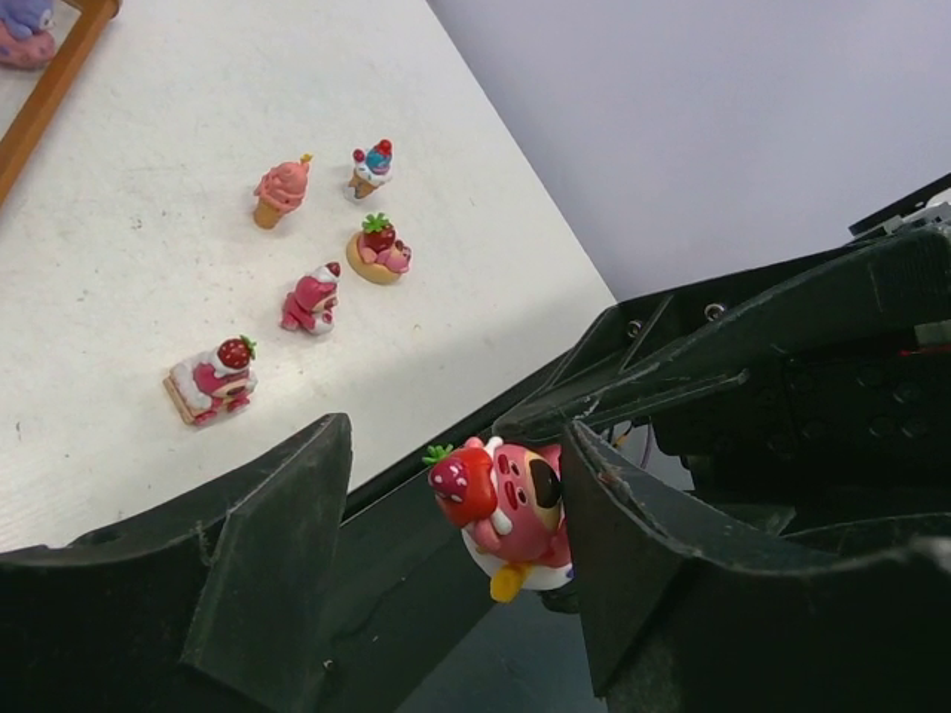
Prompt: distance from camera to the strawberry cake toy @ [213, 382] (cm)? Just the number.
Response: 38.9

Prompt: distance from camera to the pink-frosted toy @ [308, 305] (cm)? Just the number.
Response: 48.0

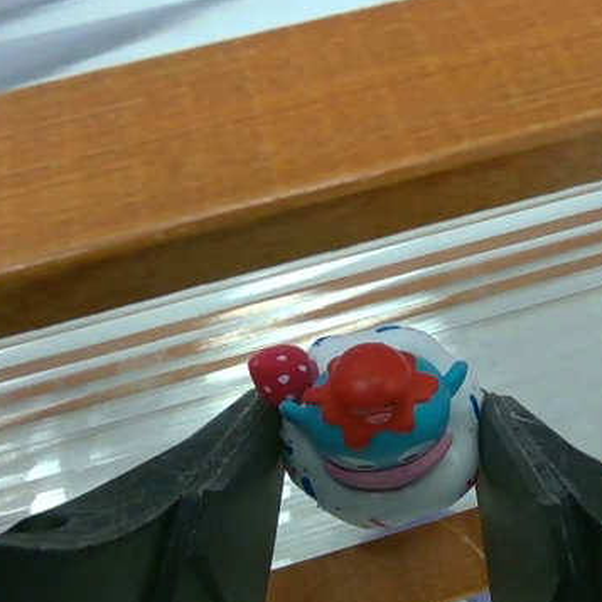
Prompt: distance from camera to the strawberry cake toy @ [378, 407] (cm)? Just the number.
Response: 11.1

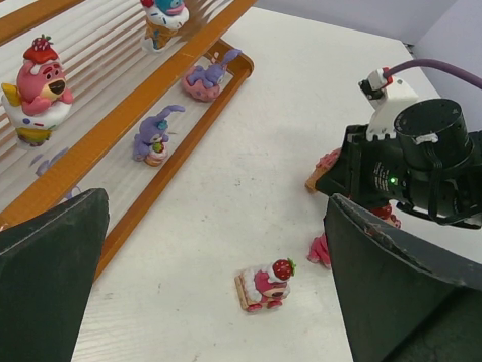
Prompt: distance from camera to the strawberry cake toy @ [38, 104] (cm)? Just the number.
Response: 24.0

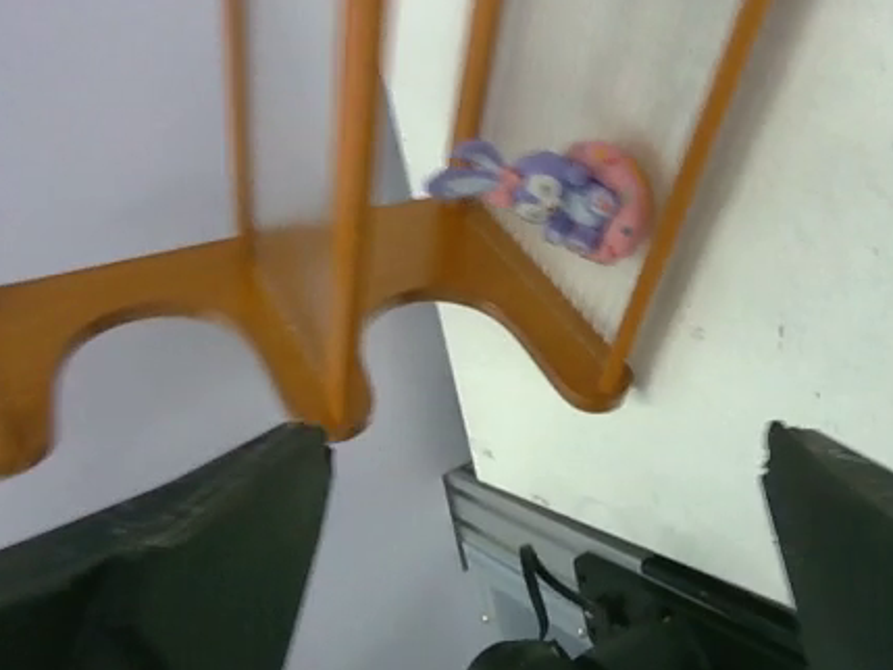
Prompt: distance from camera to the pink-frosted toy @ [588, 194] (cm)? Just the number.
Response: 38.7

